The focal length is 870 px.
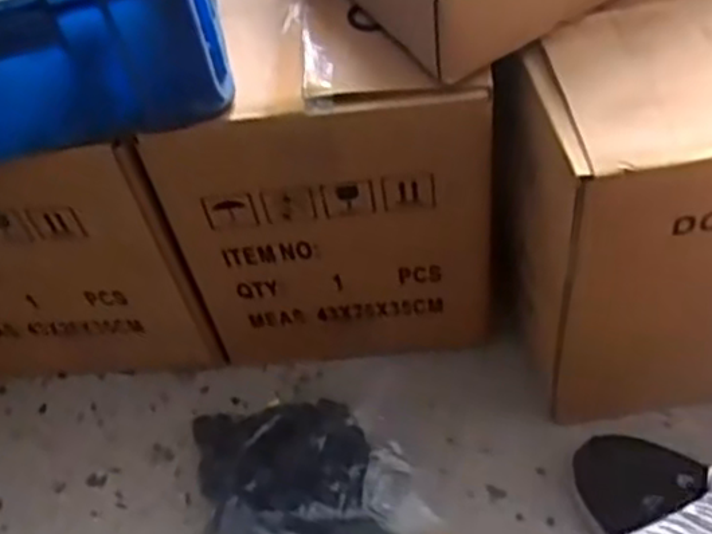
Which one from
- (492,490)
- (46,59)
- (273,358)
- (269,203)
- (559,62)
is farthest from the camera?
(273,358)

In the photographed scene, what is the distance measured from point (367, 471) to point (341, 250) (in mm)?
187

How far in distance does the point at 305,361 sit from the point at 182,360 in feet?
0.409

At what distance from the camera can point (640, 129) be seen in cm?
55.5

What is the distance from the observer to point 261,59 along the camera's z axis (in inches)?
25.26

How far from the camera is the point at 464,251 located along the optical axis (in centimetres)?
75.0

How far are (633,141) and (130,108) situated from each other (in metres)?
0.334

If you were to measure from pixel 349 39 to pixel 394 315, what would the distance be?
29.2cm

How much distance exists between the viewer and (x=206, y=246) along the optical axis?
2.389ft

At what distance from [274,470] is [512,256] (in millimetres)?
291

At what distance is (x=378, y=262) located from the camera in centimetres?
75.8

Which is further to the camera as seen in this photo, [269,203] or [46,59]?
[269,203]

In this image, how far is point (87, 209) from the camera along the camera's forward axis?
672 mm

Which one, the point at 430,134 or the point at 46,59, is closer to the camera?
the point at 46,59

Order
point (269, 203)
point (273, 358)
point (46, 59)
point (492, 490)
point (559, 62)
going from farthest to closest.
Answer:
point (273, 358) > point (492, 490) > point (269, 203) > point (559, 62) > point (46, 59)

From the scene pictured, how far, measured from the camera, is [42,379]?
91.2 cm

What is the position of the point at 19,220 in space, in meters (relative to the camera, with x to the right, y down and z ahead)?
(-0.272, -0.037, 0.683)

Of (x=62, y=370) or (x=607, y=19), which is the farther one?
(x=62, y=370)

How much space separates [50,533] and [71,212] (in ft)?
1.070

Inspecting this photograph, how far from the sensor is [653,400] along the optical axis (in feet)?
2.656

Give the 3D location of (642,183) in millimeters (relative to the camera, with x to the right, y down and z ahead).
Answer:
(179, -54, 560)

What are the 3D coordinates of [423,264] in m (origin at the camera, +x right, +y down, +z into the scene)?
(0.058, -0.003, 0.765)

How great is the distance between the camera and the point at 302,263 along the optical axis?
753 mm
